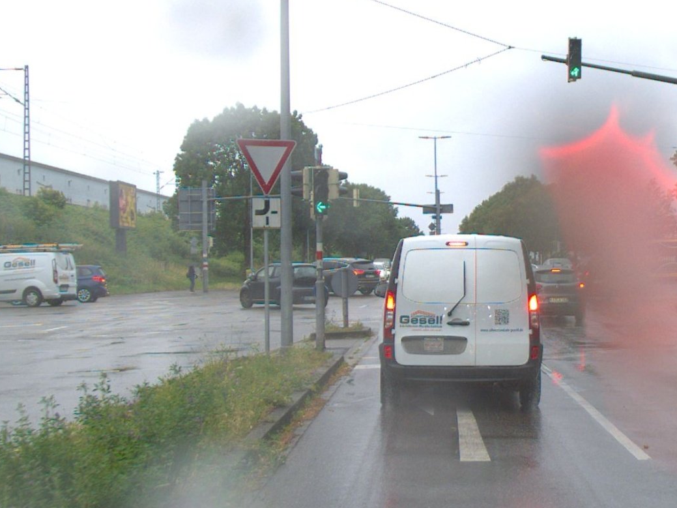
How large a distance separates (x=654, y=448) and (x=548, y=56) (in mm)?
14874

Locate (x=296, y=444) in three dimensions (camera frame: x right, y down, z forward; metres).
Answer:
(-0.35, 1.54, 9.02)

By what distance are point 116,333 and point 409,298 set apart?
16009 millimetres

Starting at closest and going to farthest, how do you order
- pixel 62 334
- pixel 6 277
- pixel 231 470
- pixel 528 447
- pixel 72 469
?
pixel 72 469 < pixel 231 470 < pixel 528 447 < pixel 62 334 < pixel 6 277

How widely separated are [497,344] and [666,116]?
13.3 m

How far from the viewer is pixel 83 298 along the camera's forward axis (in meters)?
40.9

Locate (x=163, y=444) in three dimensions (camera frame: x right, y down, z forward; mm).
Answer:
(-966, 1016, 6034)

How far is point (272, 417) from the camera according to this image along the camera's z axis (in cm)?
929

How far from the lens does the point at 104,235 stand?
7097 centimetres

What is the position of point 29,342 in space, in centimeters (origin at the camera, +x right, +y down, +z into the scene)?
(-657, 180, 2348)

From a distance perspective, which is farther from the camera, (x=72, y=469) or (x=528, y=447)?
(x=528, y=447)

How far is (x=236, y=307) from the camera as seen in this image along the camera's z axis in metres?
14.7

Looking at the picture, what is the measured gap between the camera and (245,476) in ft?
20.9

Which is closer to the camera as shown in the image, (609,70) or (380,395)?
(380,395)

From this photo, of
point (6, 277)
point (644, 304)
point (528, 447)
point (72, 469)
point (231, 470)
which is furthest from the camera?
point (6, 277)

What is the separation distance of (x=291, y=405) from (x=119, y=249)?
59.0 m

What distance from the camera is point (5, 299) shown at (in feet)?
133

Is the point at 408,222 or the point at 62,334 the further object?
the point at 62,334

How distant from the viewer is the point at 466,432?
9548mm

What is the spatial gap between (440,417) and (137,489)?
214 inches

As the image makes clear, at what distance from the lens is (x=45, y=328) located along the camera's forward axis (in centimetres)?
2823

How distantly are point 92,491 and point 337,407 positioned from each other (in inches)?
229

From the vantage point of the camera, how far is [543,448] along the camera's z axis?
409 inches
